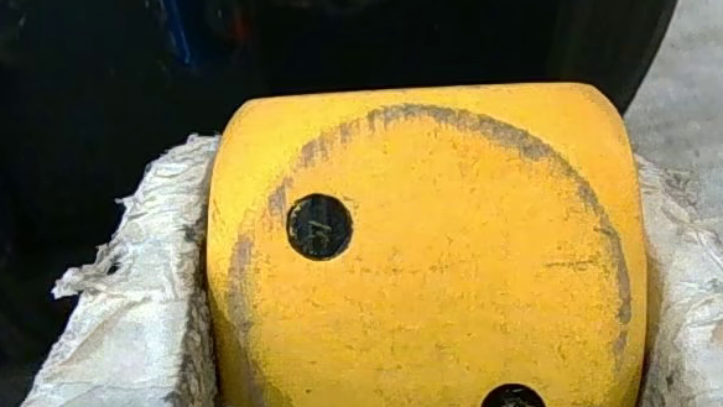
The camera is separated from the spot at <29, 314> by 31.2 centimetres.
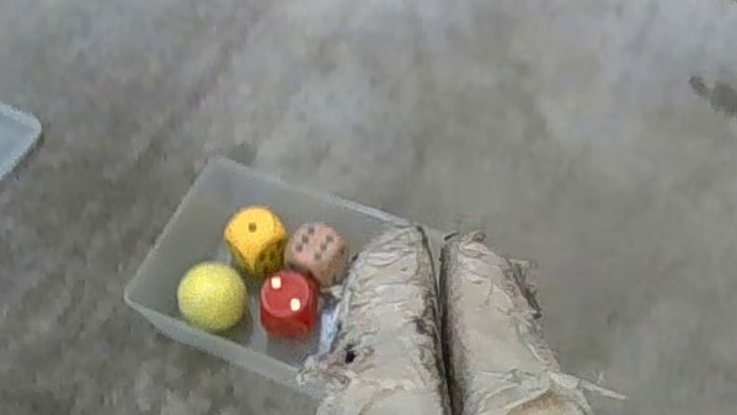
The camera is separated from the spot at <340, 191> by 85.8 centimetres.
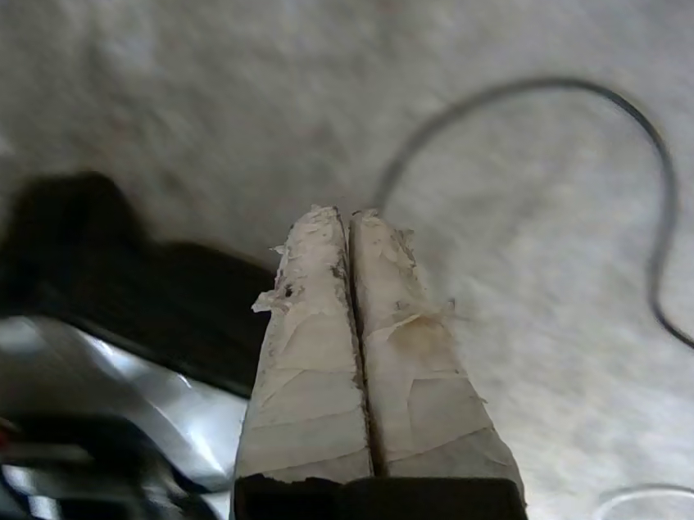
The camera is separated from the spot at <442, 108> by 46.3 centimetres.
